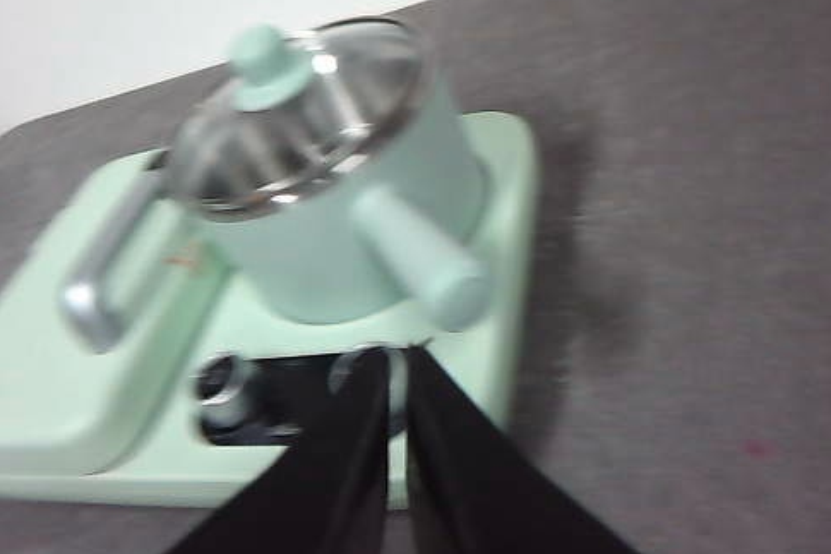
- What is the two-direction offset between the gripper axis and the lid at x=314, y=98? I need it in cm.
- left: 4 cm, down: 3 cm
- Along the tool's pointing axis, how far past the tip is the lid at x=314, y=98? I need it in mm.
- 298 mm
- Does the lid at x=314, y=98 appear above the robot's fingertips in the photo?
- yes
